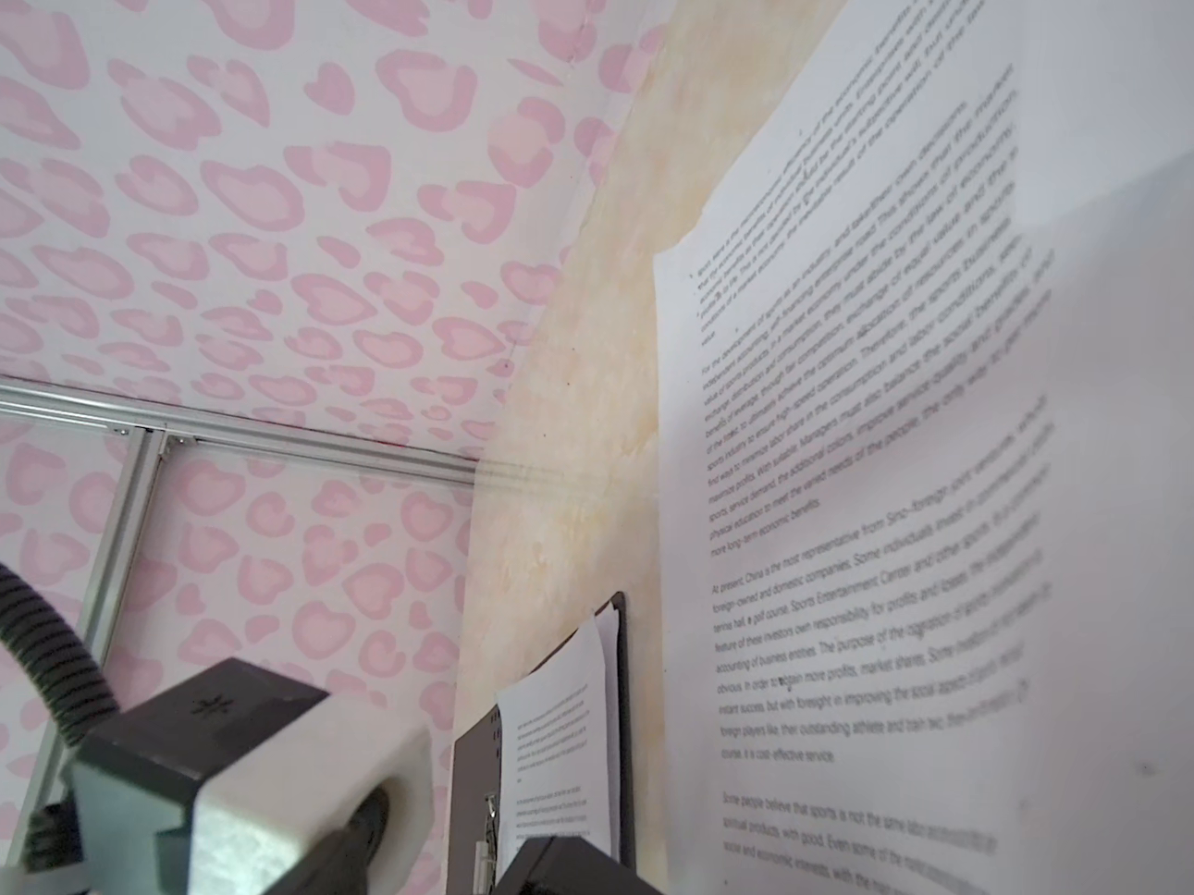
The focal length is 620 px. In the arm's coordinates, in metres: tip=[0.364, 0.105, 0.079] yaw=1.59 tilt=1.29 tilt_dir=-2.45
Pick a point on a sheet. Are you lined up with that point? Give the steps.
Sheet: pixel (972, 813)
Spot straight below the gripper: (970, 841)
Gap right in the picture ≈ 0.001 m
Gap up in the picture ≈ 0.004 m
Picture right, in the arm's axes = (cos(yaw), sin(yaw)) = (cos(1.59), sin(1.59)) = (-0.019, 1.000)
Picture up, in the arm's axes = (-sin(yaw), cos(yaw)) = (-1.000, -0.019)
Move = gap right × picture right + gap up × picture up = 0.001 × (-0.019, 1.000) + 0.004 × (-1.000, -0.019) = (-0.004, 0.001) m
Target = tip + move = (0.364, 0.105) + (-0.004, 0.001) = (0.360, 0.106) m
Distance to move = √((-0.004)² + 0.001²) = 0.004 m
Lined up (within 0.02 m)? 0.004 < 0.02, so yes
